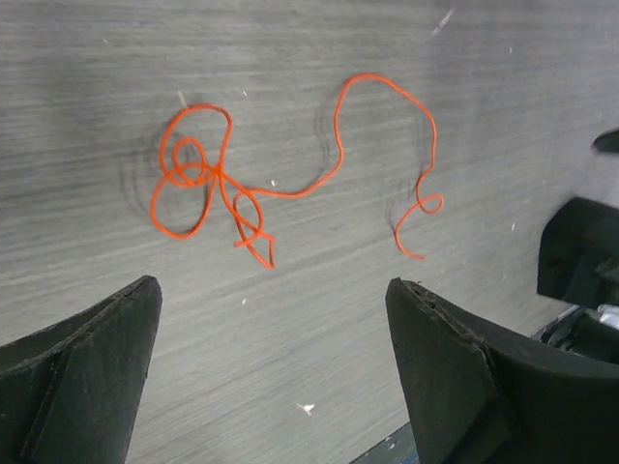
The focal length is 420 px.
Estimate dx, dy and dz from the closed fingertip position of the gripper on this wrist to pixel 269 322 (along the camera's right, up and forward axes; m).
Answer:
(-0.015, -0.040, 0.121)

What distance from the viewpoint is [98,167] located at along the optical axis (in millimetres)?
176

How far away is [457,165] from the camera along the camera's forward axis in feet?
1.12

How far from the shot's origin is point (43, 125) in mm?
158

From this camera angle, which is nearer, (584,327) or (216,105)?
(216,105)

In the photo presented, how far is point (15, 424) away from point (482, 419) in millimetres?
83

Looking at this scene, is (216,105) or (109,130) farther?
(216,105)

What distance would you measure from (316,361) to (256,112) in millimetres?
189

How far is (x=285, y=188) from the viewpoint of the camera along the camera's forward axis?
0.798 ft

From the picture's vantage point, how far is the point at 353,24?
0.770 feet

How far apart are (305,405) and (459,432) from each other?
0.25m

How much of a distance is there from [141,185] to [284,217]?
0.09m

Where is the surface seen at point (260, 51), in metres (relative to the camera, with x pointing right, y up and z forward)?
(-0.024, 0.089, 0.206)

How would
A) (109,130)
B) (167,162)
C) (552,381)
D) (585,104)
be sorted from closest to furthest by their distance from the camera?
(552,381)
(109,130)
(167,162)
(585,104)

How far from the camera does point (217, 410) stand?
0.875ft

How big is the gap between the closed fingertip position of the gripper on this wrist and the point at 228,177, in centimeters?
8.8

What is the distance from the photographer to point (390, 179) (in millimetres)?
296

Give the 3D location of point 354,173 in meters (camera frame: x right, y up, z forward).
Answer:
(0.029, 0.038, 0.273)

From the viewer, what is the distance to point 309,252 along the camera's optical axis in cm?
27.1

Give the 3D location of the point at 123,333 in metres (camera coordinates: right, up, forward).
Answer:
(-0.049, -0.027, 0.108)

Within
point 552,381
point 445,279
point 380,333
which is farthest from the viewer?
point 445,279

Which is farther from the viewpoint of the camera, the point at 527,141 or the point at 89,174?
the point at 527,141

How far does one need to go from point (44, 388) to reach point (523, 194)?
1.478ft

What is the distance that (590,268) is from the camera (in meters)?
0.47

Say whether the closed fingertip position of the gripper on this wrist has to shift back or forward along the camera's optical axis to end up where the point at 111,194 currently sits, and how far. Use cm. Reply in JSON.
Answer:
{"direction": "forward", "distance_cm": 3.5}

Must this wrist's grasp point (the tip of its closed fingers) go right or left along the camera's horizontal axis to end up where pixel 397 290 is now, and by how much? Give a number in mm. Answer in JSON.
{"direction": "right", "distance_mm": 40}

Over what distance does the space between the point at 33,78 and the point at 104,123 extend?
0.03m
